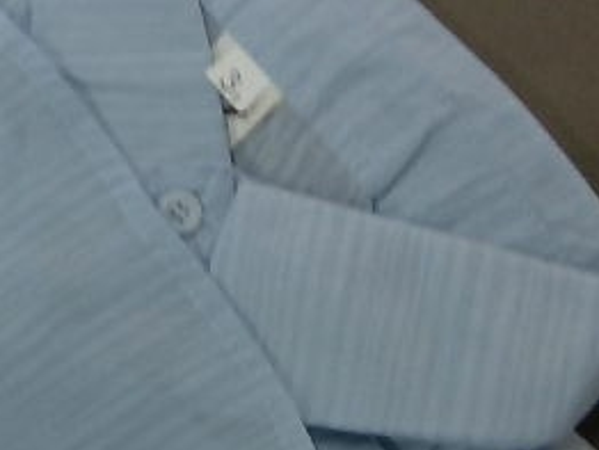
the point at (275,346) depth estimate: 27.3 centimeters
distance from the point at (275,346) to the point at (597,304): 7.8 centimeters
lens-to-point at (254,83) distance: 27.7 centimeters
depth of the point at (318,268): 27.1 centimeters
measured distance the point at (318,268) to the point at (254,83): 5.1 centimeters
